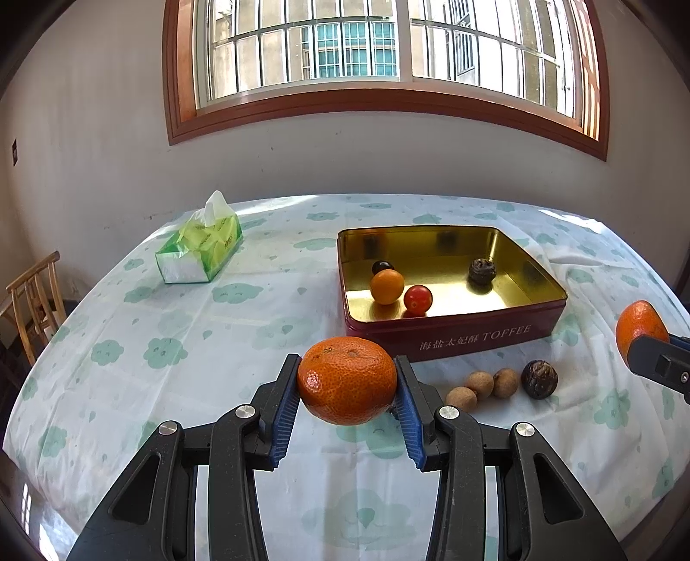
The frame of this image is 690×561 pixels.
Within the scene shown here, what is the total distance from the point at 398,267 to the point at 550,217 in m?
0.54

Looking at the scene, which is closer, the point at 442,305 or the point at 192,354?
the point at 192,354

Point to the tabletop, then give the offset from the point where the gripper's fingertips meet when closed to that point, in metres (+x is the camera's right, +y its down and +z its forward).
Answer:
(130, 328), offset (-0.284, 0.013, 0.130)

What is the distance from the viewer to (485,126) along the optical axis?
22.37 inches

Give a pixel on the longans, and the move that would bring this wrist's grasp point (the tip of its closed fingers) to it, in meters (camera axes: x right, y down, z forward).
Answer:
(479, 384), offset (0.101, 0.035, 0.044)

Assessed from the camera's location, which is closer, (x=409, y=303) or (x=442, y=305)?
(x=409, y=303)

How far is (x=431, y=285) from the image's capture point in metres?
0.31

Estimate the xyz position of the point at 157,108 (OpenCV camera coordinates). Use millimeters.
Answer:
(-635, -619, 552)

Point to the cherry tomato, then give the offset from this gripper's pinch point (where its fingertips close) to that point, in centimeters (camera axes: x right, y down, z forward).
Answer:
(417,299), offset (7.1, -2.8, 12.7)

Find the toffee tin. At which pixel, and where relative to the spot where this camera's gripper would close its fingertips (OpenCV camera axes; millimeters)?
(470, 335), offset (107, 2, 78)

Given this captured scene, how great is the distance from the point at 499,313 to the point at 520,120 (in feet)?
2.38

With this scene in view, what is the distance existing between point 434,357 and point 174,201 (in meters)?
0.95

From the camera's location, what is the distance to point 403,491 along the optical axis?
13.3 centimetres

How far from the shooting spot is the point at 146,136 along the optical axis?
23.94 inches

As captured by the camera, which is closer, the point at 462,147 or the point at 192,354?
the point at 192,354

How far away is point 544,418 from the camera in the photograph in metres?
0.16

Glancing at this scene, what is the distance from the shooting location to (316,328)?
0.854ft

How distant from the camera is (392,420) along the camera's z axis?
0.18 meters

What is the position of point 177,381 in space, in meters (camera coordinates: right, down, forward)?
(-0.159, 0.084, 0.204)

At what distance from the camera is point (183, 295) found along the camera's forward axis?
1.037 ft

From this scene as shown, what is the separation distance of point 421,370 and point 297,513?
0.494ft
